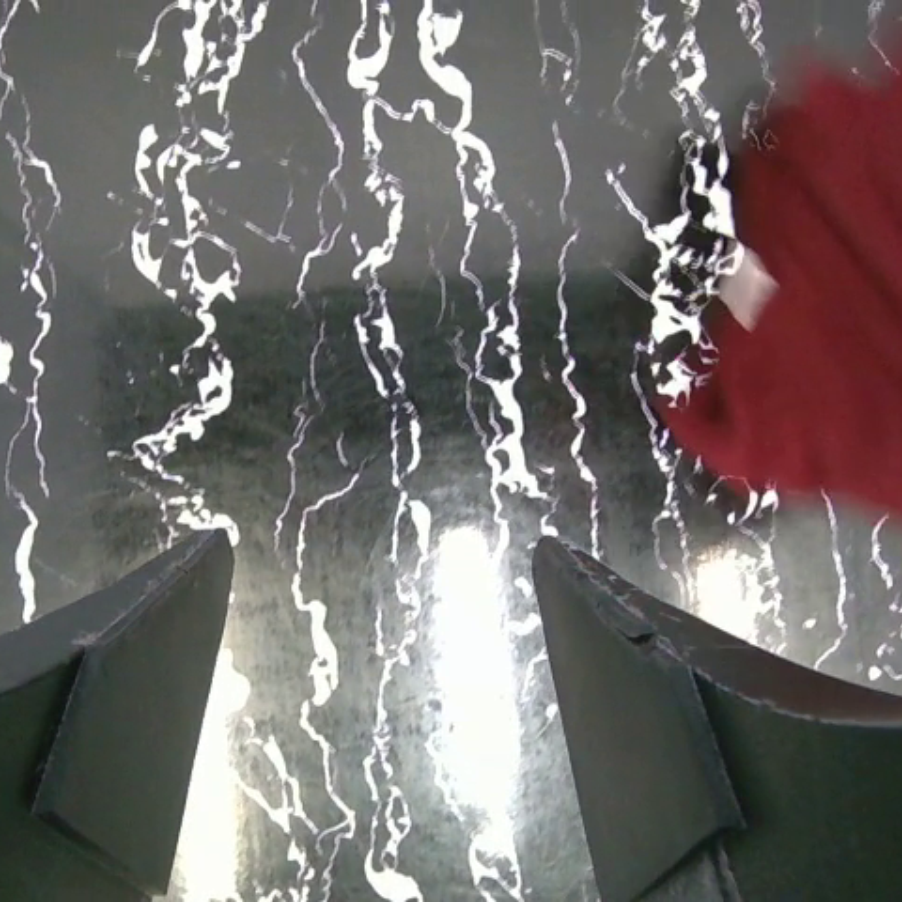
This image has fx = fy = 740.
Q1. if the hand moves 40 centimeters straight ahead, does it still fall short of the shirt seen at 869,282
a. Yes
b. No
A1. b.

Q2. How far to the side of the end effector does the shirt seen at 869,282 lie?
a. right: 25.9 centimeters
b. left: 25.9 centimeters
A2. a.

